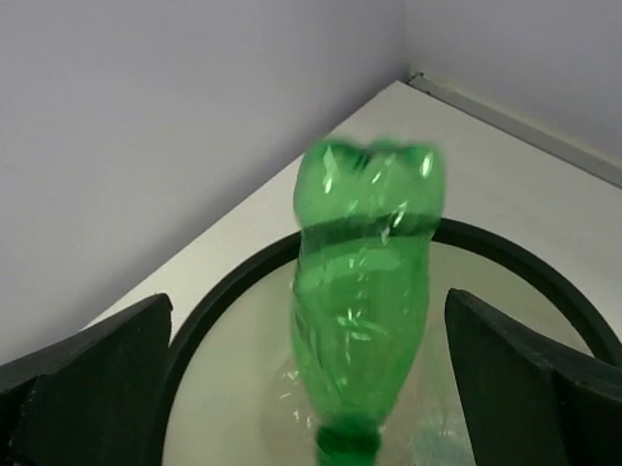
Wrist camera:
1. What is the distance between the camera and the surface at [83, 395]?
~9.6 centimetres
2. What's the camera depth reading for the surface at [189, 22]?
~47.1 centimetres
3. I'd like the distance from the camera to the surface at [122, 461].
~11.4 centimetres
